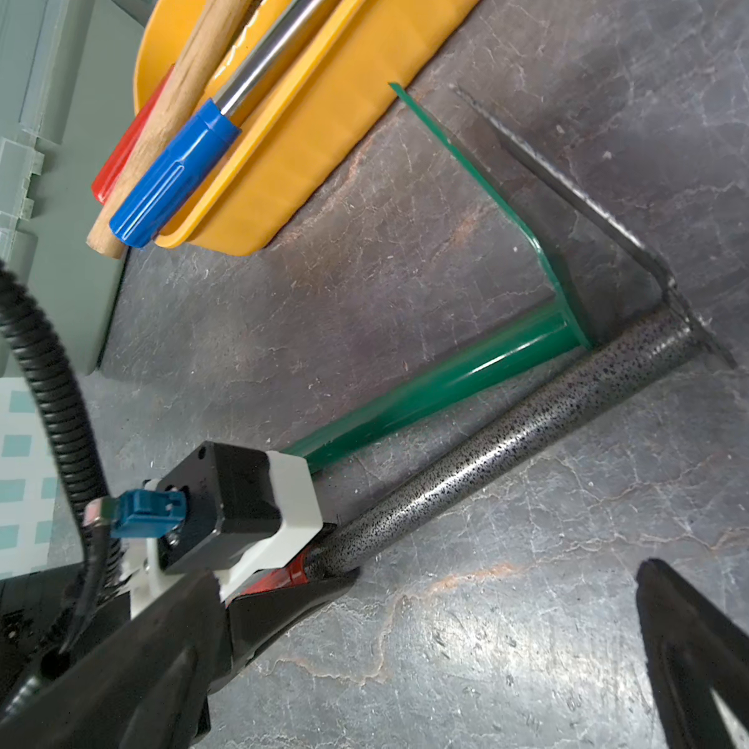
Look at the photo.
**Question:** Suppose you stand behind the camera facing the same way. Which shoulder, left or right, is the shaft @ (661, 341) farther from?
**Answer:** Left

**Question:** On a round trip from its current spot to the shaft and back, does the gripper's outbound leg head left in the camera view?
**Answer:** No

